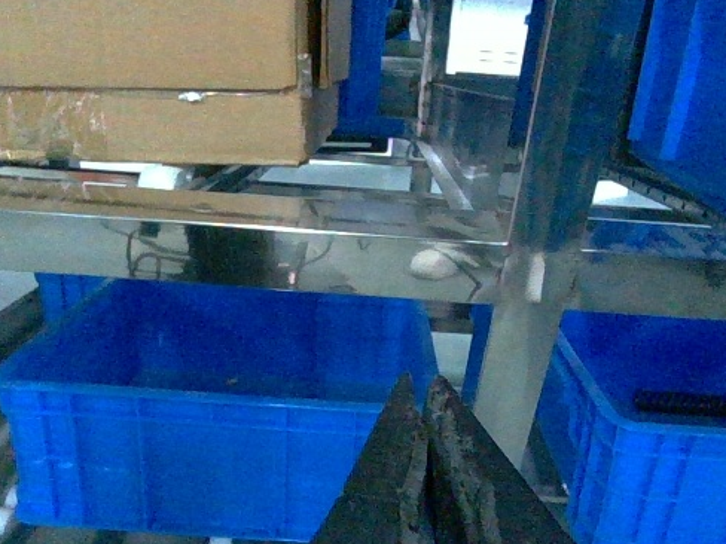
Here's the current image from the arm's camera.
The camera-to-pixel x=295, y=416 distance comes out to 54.8 centimeters.
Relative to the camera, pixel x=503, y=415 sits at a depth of 35.0 centimeters.
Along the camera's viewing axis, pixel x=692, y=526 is 57.8 centimeters out.
